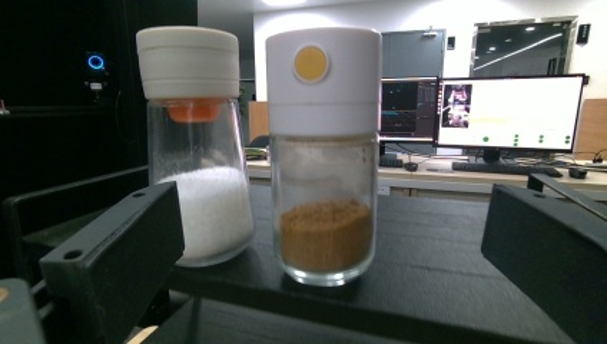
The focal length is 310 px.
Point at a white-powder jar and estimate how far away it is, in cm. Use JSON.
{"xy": [195, 144], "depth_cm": 19.1}
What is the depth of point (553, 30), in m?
2.56
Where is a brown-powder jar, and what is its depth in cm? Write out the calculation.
Location: (325, 152)
Edges: (324, 27), (324, 285)
Size in pixels = 285 - 27 = 258 px
Real size ≈ 13.4 cm
Distance from the camera = focal length × real size / size in pixels = 310 × 13.4 / 258 = 16.1 cm
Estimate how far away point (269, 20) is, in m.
3.56
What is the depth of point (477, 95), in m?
1.50
